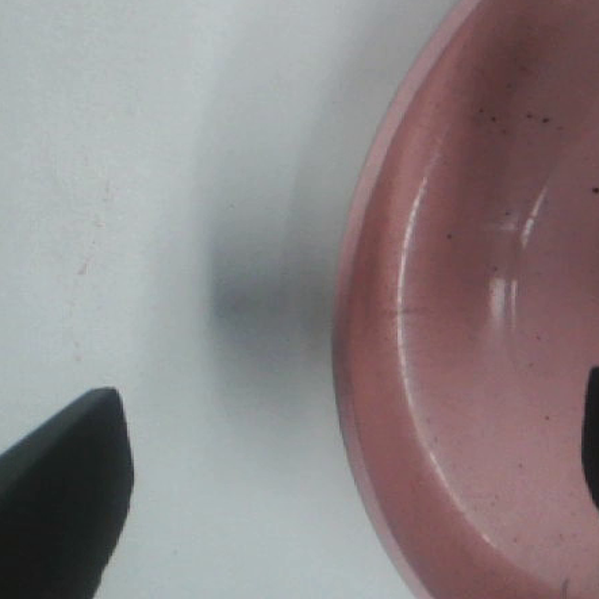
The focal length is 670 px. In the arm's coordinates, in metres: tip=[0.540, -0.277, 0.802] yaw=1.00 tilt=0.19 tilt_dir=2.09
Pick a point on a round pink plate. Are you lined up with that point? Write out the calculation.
Round pink plate: pixel (569, 149)
Spot straight below the gripper: (334, 385)
Error right in the image ≈ 0.050 m
Error up in the image ≈ 0.048 m
Image right, in the arm's axes = (cos(yaw), sin(yaw)) = (cos(1.00), sin(1.00)) = (0.540, 0.841)
Image up, in the arm's axes = (-sin(yaw), cos(yaw)) = (-0.841, 0.540)
Move = error right · image right + error up · image up = 0.050 · (0.540, 0.841) + 0.048 · (-0.841, 0.540) = (-0.013, 0.068) m
Goal = tip + move = (0.540, -0.277) + (-0.013, 0.068) = (0.527, -0.209) m
Length of the move = √((-0.013)² + 0.068²) = 0.069 m
Lined up (within 0.02 m)? 0.069 ≥ 0.02, so no
